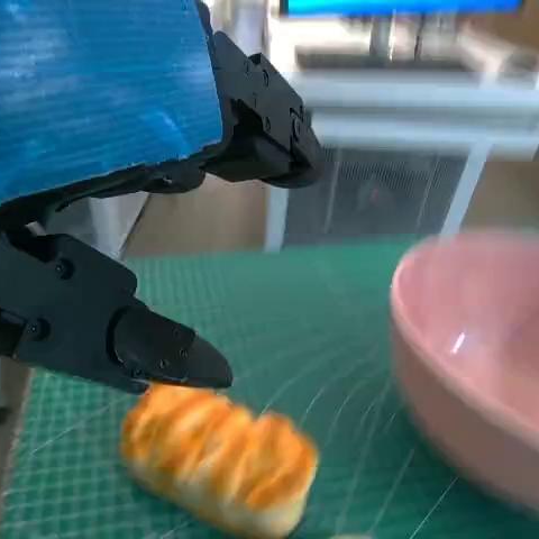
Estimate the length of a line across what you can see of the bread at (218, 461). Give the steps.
Real span ≈ 10.3 cm
Edge pixels: (122, 427), (309, 493)
Apparent span = sqrt((309 - 122)^2 + (493 - 427)^2) = 198 px
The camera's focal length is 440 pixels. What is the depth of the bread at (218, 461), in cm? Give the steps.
Depth = focal length * real span / apparent span = 440 * 10.3 / 198 = 22.9 cm
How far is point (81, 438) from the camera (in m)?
0.27
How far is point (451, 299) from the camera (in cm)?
31.8
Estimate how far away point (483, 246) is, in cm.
31.3
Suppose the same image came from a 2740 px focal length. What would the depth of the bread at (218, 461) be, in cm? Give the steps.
Depth = focal length * real span / apparent span = 2740 * 10.3 / 198 = 142.5 cm
